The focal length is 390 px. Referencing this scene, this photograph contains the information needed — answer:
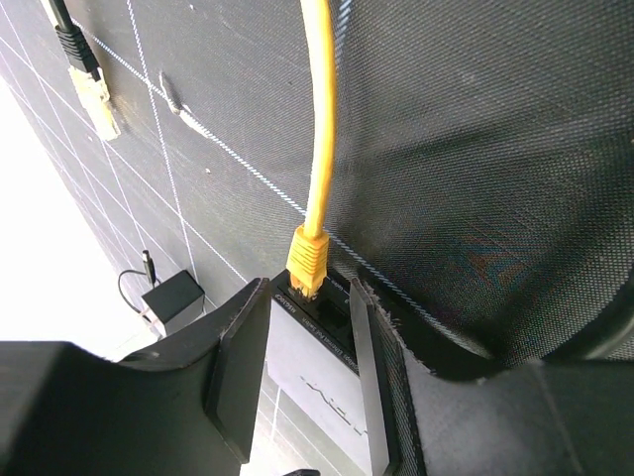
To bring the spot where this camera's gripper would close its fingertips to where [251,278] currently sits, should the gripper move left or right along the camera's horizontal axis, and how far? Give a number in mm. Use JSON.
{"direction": "left", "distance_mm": 38}

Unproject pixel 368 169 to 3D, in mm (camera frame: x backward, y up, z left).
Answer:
(-112, 20, -14)

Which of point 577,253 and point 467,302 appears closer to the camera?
point 577,253

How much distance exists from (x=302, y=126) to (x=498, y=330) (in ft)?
0.279

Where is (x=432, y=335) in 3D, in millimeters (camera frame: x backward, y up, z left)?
(-90, -23, -27)

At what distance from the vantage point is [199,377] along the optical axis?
0.064m

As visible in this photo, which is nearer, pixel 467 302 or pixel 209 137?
pixel 467 302

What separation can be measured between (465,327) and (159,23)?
0.157m

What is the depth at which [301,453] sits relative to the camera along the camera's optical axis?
0.447 meters

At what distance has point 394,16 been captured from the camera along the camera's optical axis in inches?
3.21

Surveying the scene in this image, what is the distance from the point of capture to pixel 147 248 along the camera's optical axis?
0.419 m

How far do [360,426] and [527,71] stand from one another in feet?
0.489

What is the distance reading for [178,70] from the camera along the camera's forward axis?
159 millimetres

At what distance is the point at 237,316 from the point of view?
0.098 metres

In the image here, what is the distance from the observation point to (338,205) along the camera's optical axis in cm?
13.2

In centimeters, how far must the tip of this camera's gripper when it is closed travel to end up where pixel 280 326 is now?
2.7

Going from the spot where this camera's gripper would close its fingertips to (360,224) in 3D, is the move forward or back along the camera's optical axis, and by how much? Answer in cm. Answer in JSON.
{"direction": "back", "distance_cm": 2.0}

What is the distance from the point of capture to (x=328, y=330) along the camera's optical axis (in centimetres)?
14.4

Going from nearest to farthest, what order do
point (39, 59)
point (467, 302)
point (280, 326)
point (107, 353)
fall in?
point (467, 302) → point (280, 326) → point (39, 59) → point (107, 353)

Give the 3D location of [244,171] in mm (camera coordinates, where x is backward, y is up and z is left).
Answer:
(-167, 28, 32)

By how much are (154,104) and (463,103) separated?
0.546ft

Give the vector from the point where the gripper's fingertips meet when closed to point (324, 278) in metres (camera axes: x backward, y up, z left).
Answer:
(-0.009, 0.001, -0.005)

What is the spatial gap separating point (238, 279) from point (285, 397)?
151 millimetres

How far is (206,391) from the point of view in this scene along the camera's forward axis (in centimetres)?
6.9

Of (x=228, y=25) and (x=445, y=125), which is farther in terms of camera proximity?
(x=228, y=25)

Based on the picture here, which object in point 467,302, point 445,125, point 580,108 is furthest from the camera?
point 467,302

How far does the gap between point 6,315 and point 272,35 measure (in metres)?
0.894
